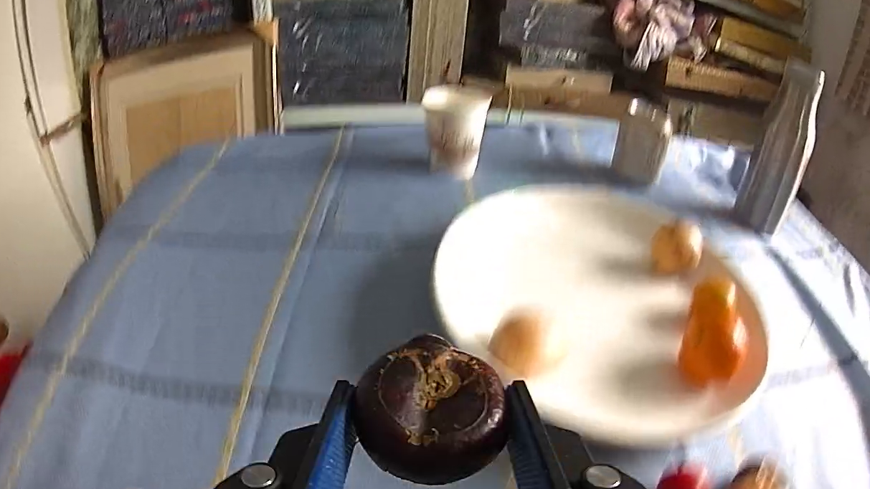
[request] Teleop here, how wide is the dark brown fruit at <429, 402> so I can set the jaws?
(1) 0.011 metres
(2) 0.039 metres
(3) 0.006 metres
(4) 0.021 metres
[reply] 2
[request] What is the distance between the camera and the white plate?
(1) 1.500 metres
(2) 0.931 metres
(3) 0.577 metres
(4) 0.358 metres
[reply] 4
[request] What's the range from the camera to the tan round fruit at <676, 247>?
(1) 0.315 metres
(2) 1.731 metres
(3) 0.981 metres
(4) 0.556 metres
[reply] 1
